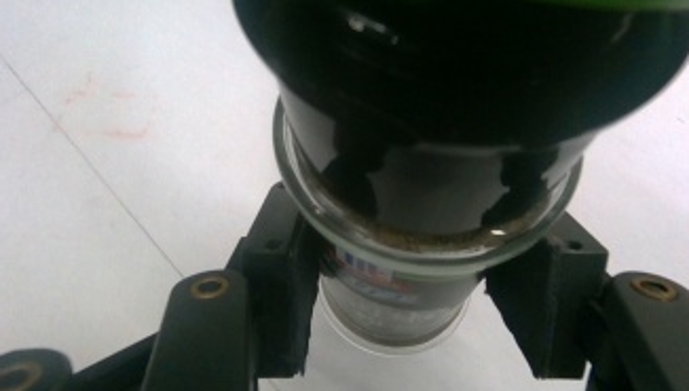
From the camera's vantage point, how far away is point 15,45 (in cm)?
23.5

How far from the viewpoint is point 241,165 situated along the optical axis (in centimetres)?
19.5

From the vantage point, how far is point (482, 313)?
0.526ft

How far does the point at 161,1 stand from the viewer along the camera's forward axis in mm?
249

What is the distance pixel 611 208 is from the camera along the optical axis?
0.588ft

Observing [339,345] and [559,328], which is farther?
[339,345]

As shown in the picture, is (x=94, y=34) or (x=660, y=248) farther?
(x=94, y=34)

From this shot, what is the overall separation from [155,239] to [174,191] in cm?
2.2

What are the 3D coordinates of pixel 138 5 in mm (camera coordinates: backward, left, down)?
(-248, 111, -103)

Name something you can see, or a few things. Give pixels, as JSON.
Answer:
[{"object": "glass jar", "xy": [411, 193]}]

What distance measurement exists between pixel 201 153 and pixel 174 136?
0.017m

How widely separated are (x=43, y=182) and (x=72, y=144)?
2.0cm

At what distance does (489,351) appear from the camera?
15.4 cm

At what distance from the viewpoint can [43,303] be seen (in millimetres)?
168

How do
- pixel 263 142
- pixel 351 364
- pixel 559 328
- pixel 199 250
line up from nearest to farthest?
pixel 559 328, pixel 351 364, pixel 199 250, pixel 263 142

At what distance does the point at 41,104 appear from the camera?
21.5 centimetres

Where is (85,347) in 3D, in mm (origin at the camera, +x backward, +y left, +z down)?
(-160, 88, 52)

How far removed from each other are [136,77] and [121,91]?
0.010 meters
